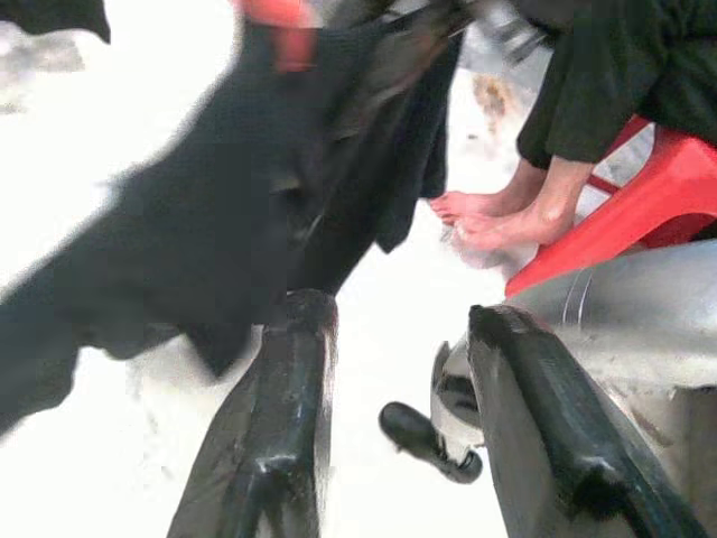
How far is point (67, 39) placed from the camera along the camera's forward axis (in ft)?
3.455

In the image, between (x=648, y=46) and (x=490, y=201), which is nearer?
(x=648, y=46)

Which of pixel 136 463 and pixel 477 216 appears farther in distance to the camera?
pixel 477 216

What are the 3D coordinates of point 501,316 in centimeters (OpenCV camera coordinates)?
(2.6, 0.9, 8.6)

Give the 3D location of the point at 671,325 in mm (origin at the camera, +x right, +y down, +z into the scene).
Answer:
(178, 32, 259)

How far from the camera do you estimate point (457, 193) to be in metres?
1.048

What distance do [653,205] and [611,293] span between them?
1.667 feet

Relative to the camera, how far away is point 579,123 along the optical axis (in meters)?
0.716

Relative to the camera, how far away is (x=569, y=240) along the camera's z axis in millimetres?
837

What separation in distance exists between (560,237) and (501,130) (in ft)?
1.652

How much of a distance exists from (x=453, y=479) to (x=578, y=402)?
2.529 feet

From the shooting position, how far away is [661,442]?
2.951 ft

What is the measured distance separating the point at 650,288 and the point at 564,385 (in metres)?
0.257

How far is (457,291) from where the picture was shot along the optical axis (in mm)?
958

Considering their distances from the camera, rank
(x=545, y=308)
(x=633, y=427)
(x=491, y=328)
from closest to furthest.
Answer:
(x=633, y=427) → (x=491, y=328) → (x=545, y=308)

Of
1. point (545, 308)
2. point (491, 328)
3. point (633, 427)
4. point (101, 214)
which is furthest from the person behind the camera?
point (545, 308)

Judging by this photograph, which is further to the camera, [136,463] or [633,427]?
[136,463]

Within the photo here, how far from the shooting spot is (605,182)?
3.356ft

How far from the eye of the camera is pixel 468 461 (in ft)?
2.417

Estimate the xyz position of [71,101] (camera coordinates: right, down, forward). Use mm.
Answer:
(-633, -366, 979)

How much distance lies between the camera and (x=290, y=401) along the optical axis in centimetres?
6.1

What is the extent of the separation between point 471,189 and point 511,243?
10.18 inches

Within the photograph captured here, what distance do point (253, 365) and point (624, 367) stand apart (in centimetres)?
30.3
